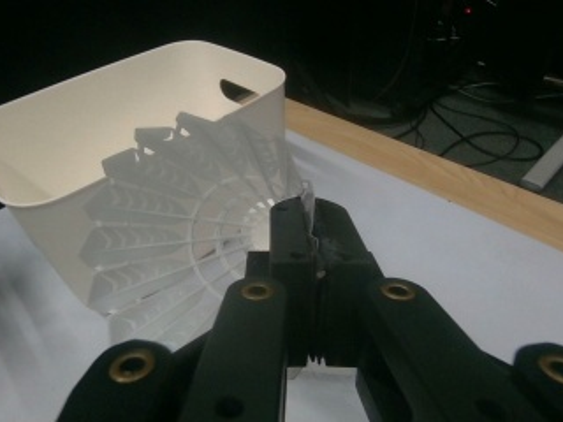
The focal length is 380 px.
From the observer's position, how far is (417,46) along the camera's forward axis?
1.439 meters

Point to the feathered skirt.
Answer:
(178, 231)

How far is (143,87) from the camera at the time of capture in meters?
0.431

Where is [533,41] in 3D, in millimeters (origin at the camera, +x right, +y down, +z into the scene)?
(924, -623, 1428)

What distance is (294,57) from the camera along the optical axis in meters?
1.620

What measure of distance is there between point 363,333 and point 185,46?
0.438m

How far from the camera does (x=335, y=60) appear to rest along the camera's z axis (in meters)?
1.553

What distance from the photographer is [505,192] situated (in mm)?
464

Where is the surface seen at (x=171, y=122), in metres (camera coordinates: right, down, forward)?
(-0.139, -0.112, 0.476)

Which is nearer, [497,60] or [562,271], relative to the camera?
[562,271]

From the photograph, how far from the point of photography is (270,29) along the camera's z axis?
1549mm

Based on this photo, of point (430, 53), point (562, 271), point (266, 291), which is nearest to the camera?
point (266, 291)

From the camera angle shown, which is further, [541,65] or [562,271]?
[541,65]

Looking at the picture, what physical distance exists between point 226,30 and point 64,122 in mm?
1139

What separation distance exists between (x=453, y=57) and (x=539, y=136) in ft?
1.672

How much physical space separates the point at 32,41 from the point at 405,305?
1.124 m

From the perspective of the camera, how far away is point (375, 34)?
1.420 metres

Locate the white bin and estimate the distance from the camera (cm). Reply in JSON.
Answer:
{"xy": [55, 148], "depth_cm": 39.0}

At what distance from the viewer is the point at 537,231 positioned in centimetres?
41.8
